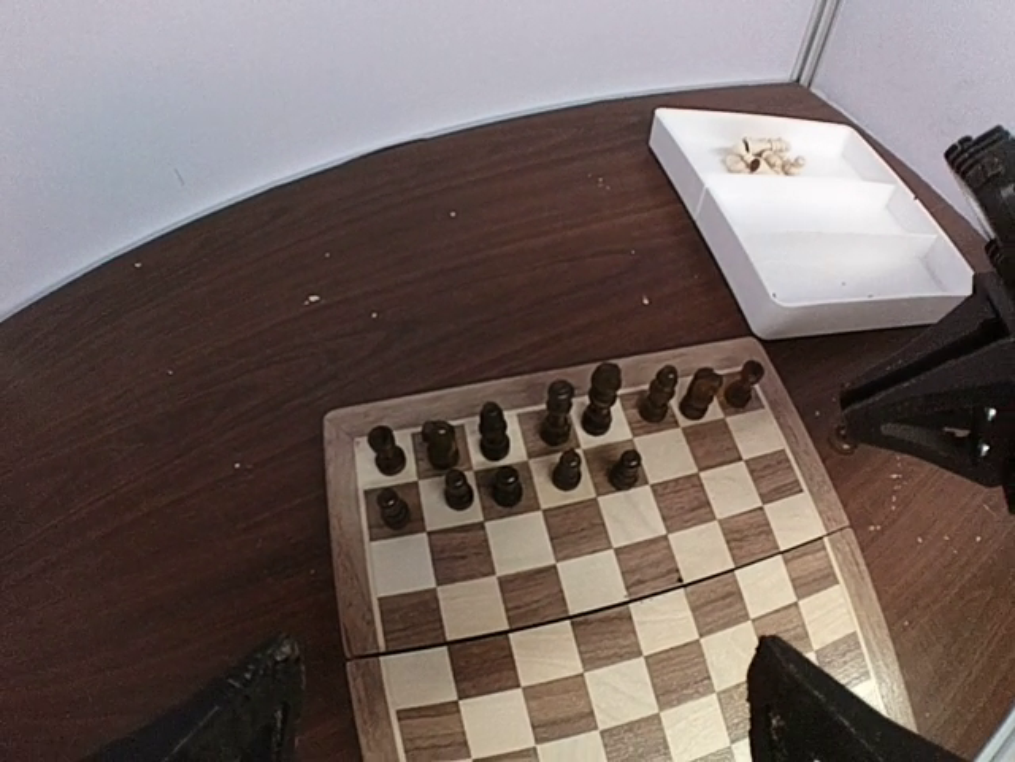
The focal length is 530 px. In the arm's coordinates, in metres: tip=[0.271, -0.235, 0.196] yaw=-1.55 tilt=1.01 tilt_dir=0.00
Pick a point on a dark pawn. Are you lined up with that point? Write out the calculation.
Dark pawn: pixel (654, 408)
Where the gripper would land if lowered straight down: (516, 696)
Gap right in the image ~ 0.076 m
Gap up in the image ~ 0.152 m
Image right, in the arm's axes = (cos(yaw), sin(yaw)) = (cos(-1.55), sin(-1.55)) = (0.021, -1.000)
Image up, in the arm's axes = (-sin(yaw), cos(yaw)) = (1.000, 0.021)
Move = gap right * image right + gap up * image up = 0.076 * (0.021, -1.000) + 0.152 * (1.000, 0.021) = (0.154, -0.073) m
Target = tip + move = (0.271, -0.235) + (0.154, -0.073) = (0.425, -0.308) m
Length of the move = sqrt(0.154**2 + (-0.073)**2) = 0.170 m
Lined up (within 0.02 m)? 0.170 >= 0.02, so no
